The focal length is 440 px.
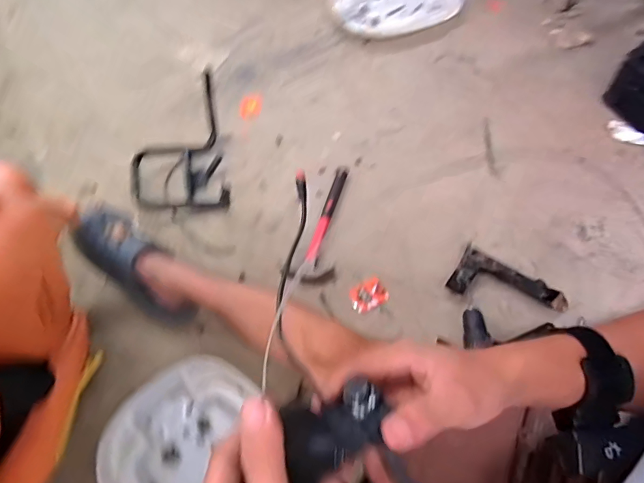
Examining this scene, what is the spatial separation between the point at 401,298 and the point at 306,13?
875 mm

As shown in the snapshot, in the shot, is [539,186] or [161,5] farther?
[161,5]

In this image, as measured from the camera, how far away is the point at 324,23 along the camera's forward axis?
4.006 feet

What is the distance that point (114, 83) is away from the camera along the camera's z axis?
3.637 feet

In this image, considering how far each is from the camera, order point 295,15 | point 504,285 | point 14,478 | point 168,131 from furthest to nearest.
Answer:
1. point 295,15
2. point 168,131
3. point 504,285
4. point 14,478

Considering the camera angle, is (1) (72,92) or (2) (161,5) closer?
(1) (72,92)

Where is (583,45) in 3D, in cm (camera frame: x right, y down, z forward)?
(68.2, -51.1, 114.1)

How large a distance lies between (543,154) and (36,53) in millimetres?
1335

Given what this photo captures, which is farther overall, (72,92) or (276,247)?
(72,92)

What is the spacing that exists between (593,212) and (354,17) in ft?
2.59

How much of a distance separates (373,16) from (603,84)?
614 mm

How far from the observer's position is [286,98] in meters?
1.09

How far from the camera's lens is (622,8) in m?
1.23

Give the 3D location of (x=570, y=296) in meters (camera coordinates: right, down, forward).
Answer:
(0.449, 0.100, 0.793)

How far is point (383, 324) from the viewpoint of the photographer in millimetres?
796

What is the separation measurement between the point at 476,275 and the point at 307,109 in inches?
21.97

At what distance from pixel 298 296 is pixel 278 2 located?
2.868 ft

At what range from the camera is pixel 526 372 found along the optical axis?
30.7cm

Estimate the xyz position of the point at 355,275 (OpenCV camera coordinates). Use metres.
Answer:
(0.066, 0.067, 0.862)

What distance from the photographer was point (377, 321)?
79.9cm

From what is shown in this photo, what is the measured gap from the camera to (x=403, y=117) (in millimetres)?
1050

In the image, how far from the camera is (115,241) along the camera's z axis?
0.76 meters

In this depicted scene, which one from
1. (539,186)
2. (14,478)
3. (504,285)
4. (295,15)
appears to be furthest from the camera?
(295,15)
